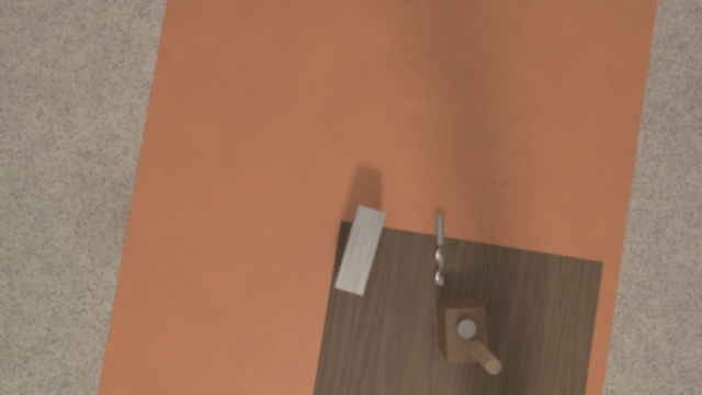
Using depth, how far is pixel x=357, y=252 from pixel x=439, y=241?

about 114 millimeters

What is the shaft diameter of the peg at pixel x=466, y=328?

about 20 millimeters

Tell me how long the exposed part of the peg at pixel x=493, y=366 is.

about 54 millimeters

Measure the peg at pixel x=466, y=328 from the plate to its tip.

about 9 millimeters

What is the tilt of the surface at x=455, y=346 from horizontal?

about 0°

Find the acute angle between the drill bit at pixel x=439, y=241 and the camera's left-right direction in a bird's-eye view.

about 89°

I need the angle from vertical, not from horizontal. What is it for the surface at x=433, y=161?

about 90°

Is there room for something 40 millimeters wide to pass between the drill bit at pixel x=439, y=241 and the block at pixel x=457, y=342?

no

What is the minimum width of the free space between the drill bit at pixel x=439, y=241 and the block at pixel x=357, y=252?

about 66 millimeters

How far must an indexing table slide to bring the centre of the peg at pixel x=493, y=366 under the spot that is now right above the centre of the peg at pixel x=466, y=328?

about 26 millimeters

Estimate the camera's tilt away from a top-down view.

about 2°

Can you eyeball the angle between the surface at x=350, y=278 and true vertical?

about 90°

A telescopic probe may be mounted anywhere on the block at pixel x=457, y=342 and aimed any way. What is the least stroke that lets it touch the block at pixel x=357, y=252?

about 95 millimeters

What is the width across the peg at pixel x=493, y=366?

about 15 millimeters

